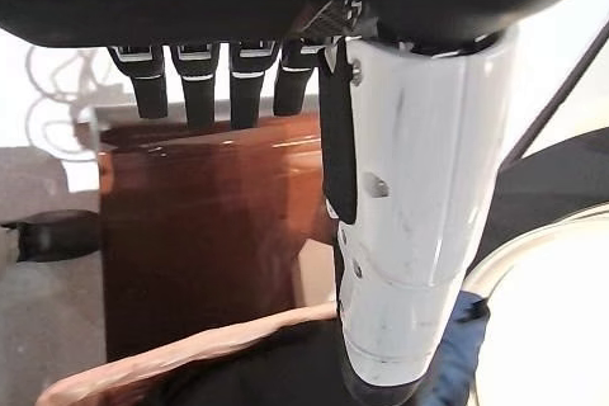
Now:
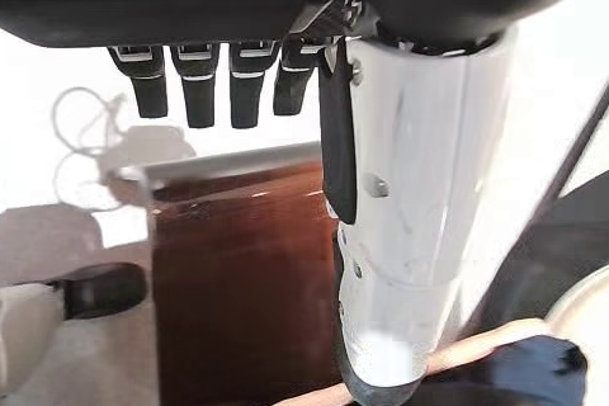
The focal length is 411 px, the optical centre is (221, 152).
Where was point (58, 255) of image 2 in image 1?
[21, 197]
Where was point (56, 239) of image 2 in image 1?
[19, 181]
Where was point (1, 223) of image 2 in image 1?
out of view
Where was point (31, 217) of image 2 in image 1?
out of view
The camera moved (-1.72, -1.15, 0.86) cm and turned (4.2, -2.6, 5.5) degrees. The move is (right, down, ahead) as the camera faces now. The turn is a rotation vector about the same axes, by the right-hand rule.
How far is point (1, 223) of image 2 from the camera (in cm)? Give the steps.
Match in image 1: out of view, so can't triangulate
Estimated depth ≈ 51.1 cm
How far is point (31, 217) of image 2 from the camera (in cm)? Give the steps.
Match in image 1: out of view, so can't triangulate
Estimated depth ≈ 52.0 cm
